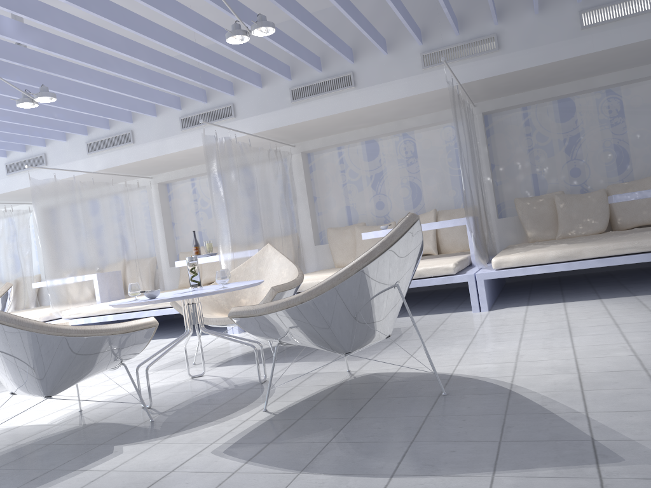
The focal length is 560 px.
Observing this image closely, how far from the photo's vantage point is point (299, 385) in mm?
2823

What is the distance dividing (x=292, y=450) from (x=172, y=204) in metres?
6.54

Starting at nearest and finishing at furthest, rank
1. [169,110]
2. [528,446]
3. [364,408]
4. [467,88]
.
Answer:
[528,446] < [364,408] < [467,88] < [169,110]

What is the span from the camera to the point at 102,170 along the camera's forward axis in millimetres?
6954

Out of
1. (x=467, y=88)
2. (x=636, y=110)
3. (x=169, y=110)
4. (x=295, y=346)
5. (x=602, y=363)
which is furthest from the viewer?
(x=169, y=110)

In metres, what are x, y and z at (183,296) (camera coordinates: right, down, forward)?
(-0.67, 0.25, 2.68)

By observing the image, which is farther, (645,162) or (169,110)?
(169,110)

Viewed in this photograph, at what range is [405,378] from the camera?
266 centimetres

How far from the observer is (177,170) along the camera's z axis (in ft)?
25.2

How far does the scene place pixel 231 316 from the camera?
238 centimetres

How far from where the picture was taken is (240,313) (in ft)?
7.64

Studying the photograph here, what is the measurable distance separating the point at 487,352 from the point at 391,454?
1.34m

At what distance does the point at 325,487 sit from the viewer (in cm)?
158

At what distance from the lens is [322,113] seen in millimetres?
5815

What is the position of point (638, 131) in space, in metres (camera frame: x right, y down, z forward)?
(3.24, -1.17, 5.83)

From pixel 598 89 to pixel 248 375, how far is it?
15.9 feet

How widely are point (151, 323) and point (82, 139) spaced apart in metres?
5.29

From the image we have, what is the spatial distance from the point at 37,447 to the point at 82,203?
15.4 ft

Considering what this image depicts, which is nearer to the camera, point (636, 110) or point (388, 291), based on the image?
point (388, 291)

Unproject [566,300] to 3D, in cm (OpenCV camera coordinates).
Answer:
(183, 43, 427)

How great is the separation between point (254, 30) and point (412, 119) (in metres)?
2.91

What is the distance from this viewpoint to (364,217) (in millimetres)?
6956

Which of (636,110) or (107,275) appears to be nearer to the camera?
(636,110)
